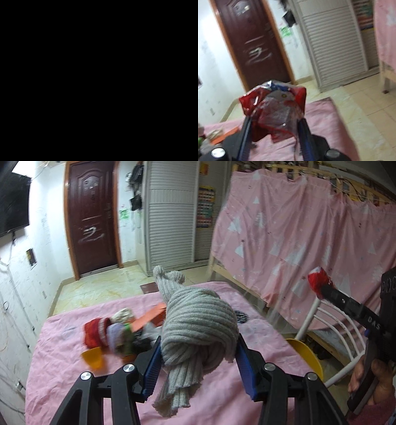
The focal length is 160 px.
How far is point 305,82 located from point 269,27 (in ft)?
3.563

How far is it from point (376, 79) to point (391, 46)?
0.776 metres

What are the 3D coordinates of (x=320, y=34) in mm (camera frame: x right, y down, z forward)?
(292, -557, 1933)

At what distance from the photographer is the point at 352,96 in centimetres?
181.1

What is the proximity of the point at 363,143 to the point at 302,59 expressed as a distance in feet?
5.733

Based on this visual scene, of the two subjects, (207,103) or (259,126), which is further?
(207,103)

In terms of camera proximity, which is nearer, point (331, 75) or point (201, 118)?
point (201, 118)

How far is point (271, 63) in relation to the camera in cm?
266.7

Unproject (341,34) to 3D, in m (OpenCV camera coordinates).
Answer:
(0.576, -0.573, 1.954)

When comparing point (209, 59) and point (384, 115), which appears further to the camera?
point (209, 59)

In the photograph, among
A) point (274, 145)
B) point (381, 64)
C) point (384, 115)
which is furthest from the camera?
point (381, 64)

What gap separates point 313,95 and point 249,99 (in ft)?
6.868

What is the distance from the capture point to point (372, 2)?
1.885m

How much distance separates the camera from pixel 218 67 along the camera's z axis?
2503 millimetres

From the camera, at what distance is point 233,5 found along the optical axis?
2343mm

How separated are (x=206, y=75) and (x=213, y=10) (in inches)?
43.38

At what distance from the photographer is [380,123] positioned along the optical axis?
1246mm

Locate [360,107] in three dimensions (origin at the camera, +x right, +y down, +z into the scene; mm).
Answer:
(662, 269, 1571)

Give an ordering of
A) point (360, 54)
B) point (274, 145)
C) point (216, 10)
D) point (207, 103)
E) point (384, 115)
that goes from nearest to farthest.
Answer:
point (274, 145), point (384, 115), point (207, 103), point (360, 54), point (216, 10)

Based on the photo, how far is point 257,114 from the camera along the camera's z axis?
109 millimetres

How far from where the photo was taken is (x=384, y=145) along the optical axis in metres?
1.009

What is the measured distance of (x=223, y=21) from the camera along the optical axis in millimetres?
2384

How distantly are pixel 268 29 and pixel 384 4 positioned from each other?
1.843 m
